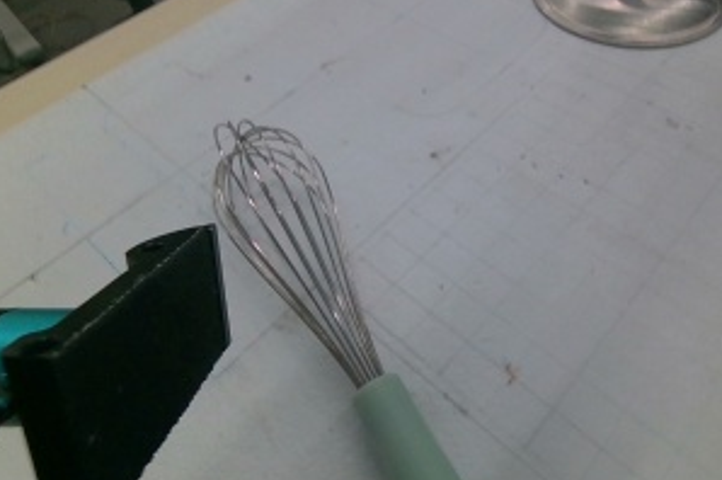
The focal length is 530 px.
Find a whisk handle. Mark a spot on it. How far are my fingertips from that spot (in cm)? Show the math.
Where the fingertips would meet: pixel (469, 253), depth ~ 11.4 cm
Whisk handle: pixel (415, 464), depth ~ 19.5 cm
Forward = object depth - fingertip depth = 19.5 - 11.4 = 8.1 cm
Right of the fingertips ~ -1.3 cm
Down from the fingertips ~ 8.4 cm
Total distance = sqrt(forward**2 + right**2 + down**2) = sqrt(8.1**2 + (-1.3)**2 + 8.4**2) = 11.7 cm
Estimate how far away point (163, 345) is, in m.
0.073
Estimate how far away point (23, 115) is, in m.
0.368
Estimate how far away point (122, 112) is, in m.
0.362
